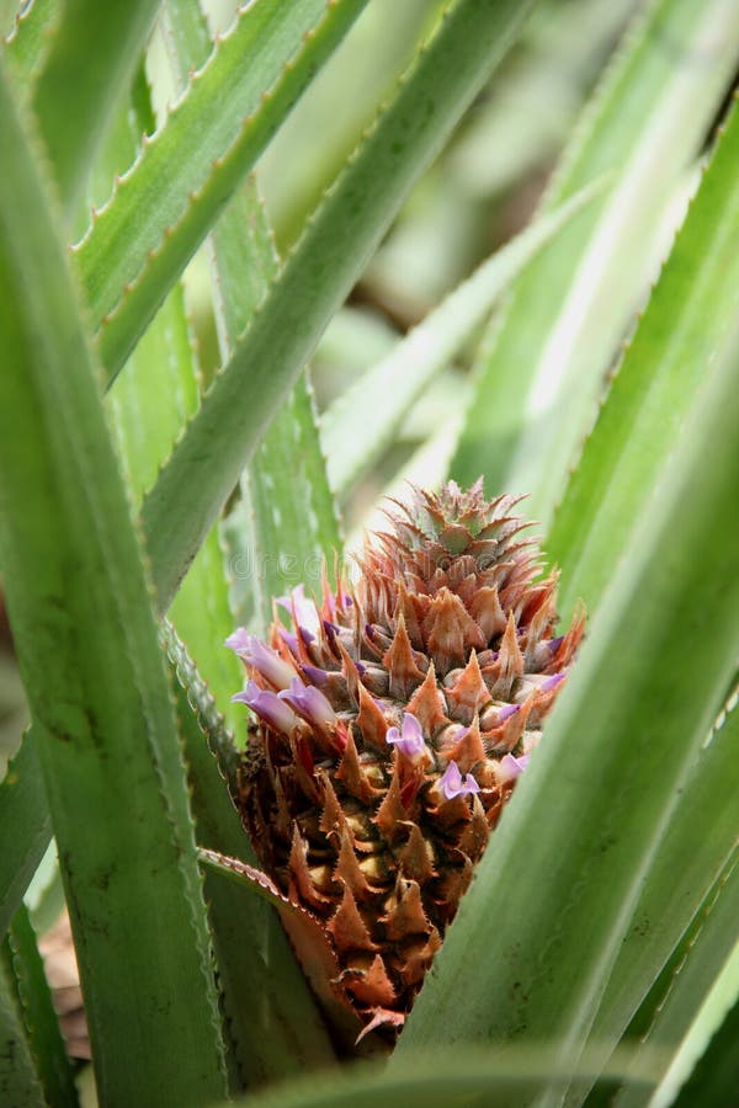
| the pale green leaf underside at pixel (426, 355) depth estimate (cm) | 59 |
